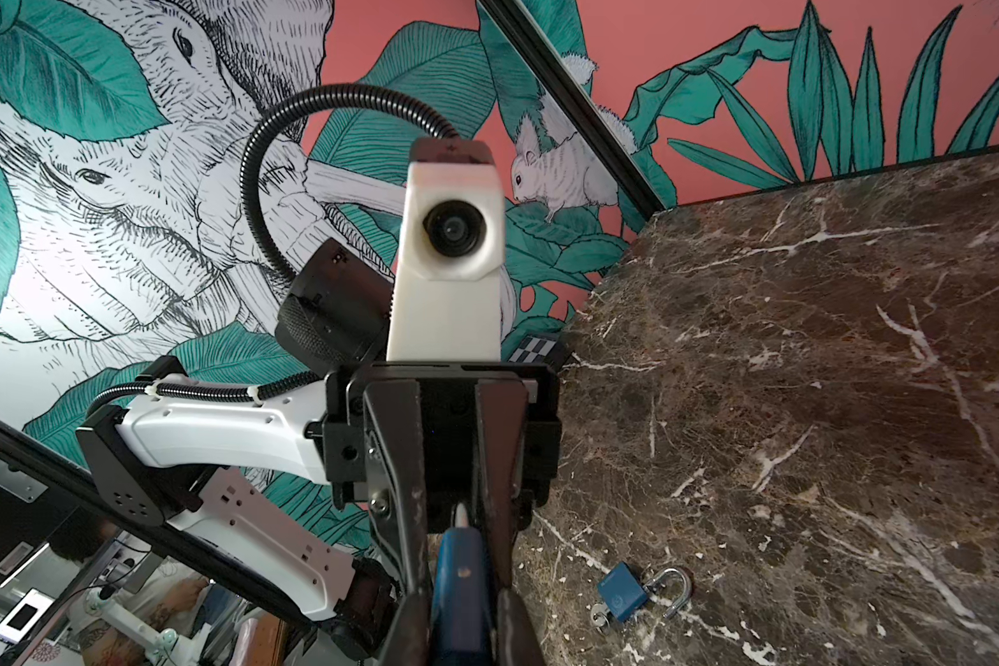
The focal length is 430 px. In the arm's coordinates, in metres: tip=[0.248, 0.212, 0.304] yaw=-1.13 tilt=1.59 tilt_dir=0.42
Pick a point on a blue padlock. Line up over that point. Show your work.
Blue padlock: pixel (459, 603)
Spot straight below the gripper: below the picture
Gap right in the picture ≈ 0.011 m
Gap up in the picture ≈ -0.007 m (measured parallel to the ground, though from here the point appears above the landing spot)
Picture right, in the arm's axes = (cos(yaw), sin(yaw)) = (cos(-1.13), sin(-1.13)) = (0.427, -0.904)
Picture up, in the arm's axes = (-sin(yaw), cos(yaw)) = (0.904, 0.427)
Move = gap right · picture right + gap up · picture up = 0.011 · (0.427, -0.904) + (-0.007) · (0.904, 0.427) = (-0.002, -0.013) m
New position = tip + move = (0.248, 0.212) + (-0.002, -0.013) = (0.246, 0.199) m
Length of the move = √((-0.002)² + (-0.013)²) = 0.013 m
Already lined up (within 0.02 m)? 0.013 < 0.02, so yes
